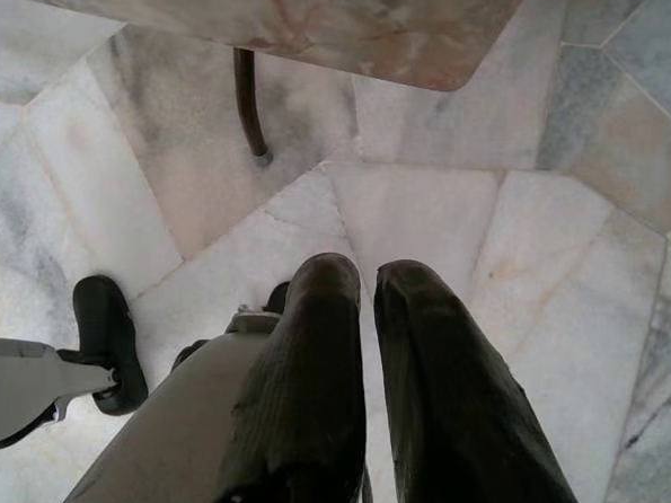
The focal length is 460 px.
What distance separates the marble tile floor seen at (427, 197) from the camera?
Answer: 63.2 centimetres
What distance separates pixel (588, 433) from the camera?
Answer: 66.0 centimetres
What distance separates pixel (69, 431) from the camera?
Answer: 65.1 centimetres
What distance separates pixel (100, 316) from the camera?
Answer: 60.4 centimetres
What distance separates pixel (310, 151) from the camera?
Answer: 62.4 centimetres
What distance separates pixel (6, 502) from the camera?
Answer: 66.2 centimetres
